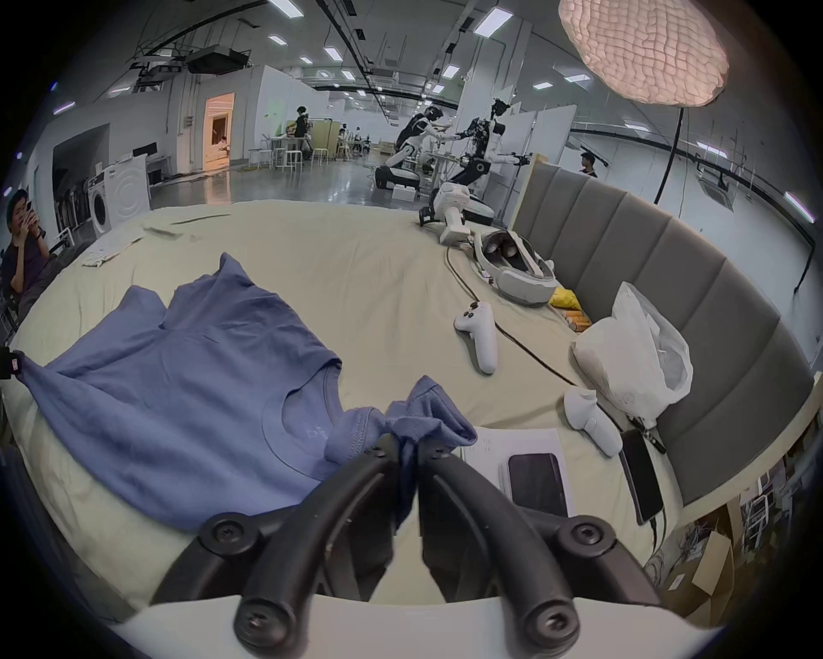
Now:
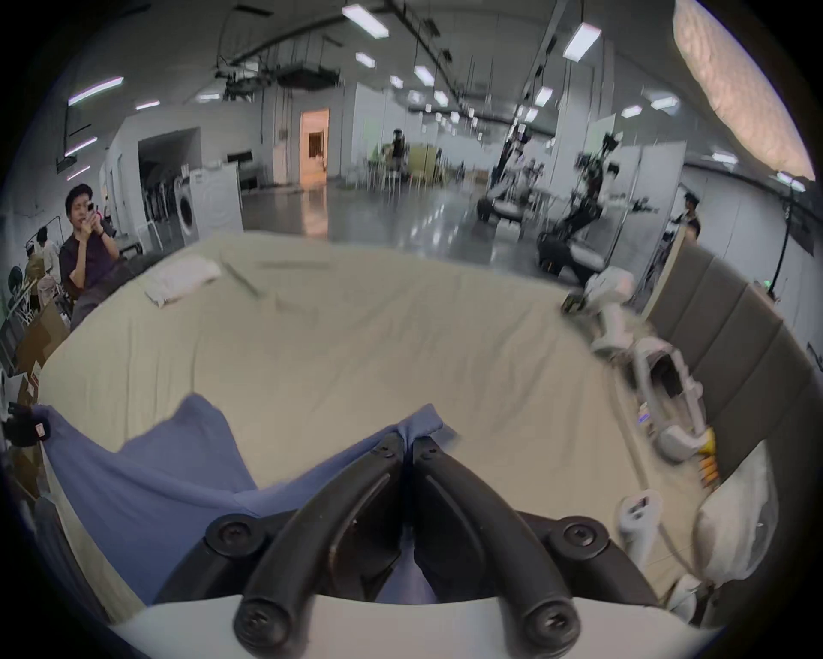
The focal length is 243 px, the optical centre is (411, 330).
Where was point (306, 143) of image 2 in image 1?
[210, 129]
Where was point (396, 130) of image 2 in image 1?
[300, 108]
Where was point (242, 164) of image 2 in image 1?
[149, 156]
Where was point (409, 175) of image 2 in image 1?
[311, 152]
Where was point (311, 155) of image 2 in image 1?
[215, 140]
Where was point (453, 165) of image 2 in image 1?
[357, 140]
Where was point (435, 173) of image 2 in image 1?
[338, 148]
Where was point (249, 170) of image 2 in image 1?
[154, 162]
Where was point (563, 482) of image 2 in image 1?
[392, 297]
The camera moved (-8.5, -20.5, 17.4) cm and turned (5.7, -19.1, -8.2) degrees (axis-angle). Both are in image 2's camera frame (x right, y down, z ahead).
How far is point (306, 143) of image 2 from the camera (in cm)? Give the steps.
Same point in image 1: (210, 129)
Lens distortion: too large to triangulate
Depth by eye ≈ 510.6 cm
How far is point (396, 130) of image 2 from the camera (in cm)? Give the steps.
Same point in image 1: (300, 108)
Lens distortion: too large to triangulate
Depth by eye ≈ 486.7 cm
